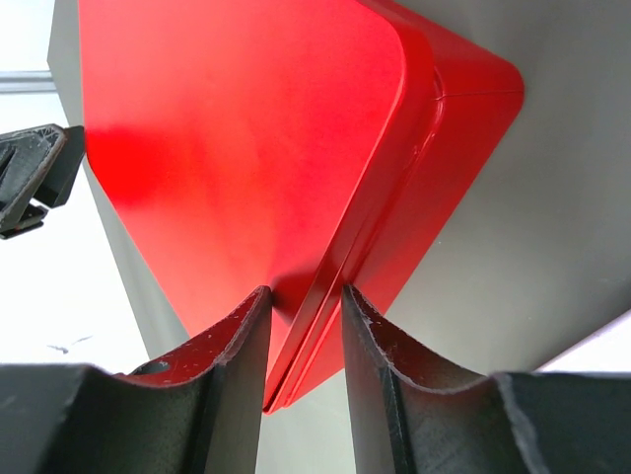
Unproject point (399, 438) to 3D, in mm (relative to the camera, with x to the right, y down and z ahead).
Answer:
(13, 29, 57)

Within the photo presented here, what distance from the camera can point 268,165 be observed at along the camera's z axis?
0.426ft

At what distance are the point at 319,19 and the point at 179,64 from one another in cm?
8.5

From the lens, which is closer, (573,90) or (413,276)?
(573,90)

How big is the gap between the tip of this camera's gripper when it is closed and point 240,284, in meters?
0.031

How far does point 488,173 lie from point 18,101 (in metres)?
0.823

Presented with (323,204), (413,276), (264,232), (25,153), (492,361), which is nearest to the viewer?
(323,204)

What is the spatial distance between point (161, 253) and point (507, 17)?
203 mm

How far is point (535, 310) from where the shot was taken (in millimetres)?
150

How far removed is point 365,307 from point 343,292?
0.075 ft

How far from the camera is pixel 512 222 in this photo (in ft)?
0.486

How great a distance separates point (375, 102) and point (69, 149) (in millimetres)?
317

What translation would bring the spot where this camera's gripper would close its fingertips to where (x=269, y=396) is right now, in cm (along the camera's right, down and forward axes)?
(-1.6, 4.6, 1.3)

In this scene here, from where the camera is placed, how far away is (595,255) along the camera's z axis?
13.0cm

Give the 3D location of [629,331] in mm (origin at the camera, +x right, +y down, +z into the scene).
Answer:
(103, 30, 125)

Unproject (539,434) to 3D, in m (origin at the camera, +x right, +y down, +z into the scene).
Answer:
(0.018, 0.015, 0.030)

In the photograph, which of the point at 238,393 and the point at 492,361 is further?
the point at 492,361

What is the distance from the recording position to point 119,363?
0.729 metres

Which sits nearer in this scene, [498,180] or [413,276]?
[498,180]

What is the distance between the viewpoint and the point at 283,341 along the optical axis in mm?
144

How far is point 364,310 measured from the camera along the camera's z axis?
0.114m

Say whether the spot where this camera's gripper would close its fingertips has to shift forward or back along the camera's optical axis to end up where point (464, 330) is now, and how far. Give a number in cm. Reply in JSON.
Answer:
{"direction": "forward", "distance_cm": 2.9}

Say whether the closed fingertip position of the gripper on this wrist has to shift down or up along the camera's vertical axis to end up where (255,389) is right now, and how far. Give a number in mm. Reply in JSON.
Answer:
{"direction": "down", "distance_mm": 20}

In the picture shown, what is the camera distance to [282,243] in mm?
134

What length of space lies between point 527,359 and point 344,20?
0.478 ft

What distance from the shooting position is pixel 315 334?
0.149 m

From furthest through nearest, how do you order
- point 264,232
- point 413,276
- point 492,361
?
1. point 413,276
2. point 492,361
3. point 264,232
